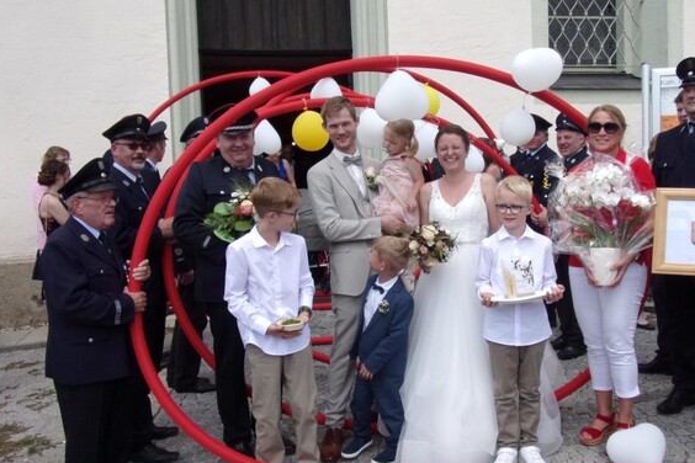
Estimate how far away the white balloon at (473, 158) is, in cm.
625.0
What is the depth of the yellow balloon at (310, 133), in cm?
552.3
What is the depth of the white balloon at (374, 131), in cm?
531.6
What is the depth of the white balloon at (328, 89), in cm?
525.8
